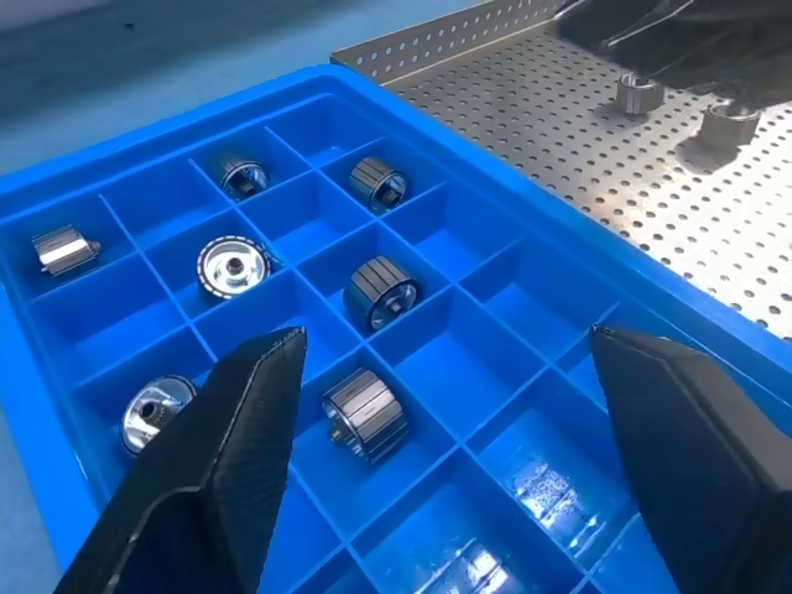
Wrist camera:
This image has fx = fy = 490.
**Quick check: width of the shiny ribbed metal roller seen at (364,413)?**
For the shiny ribbed metal roller seen at (364,413), the width is 3.0 centimetres.

